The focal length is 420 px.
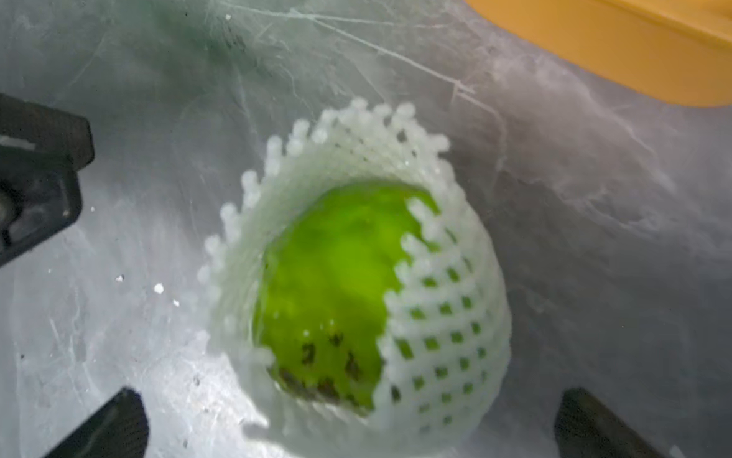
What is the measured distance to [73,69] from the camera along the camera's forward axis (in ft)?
0.70

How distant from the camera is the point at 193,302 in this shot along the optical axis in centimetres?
19.1

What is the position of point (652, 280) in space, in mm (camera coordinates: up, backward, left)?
(-17, -169, -107)

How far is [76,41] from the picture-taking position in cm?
21.6

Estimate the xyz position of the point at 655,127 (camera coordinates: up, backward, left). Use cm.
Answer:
(3.9, -17.3, -11.6)

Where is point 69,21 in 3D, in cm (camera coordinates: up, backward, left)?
(11.2, -21.8, 17.2)

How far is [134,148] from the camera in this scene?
0.20 meters

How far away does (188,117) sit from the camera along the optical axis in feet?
0.66

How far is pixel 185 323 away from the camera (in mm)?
191

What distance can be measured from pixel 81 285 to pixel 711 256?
26.9cm

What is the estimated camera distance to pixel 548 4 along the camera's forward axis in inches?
5.55

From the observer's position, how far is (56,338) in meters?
0.20

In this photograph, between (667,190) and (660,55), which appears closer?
(660,55)

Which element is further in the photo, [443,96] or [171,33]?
[171,33]

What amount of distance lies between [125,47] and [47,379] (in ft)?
0.53

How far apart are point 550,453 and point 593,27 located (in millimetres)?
142

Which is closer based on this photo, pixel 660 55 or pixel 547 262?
pixel 660 55

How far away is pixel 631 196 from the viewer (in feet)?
0.56

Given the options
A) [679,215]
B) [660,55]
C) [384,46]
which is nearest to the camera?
[660,55]

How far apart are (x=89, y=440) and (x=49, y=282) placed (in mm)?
156

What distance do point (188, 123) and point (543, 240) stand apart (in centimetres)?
17.1

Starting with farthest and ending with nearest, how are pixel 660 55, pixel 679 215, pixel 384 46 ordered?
pixel 384 46 → pixel 679 215 → pixel 660 55

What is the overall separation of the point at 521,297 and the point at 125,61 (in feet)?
0.73
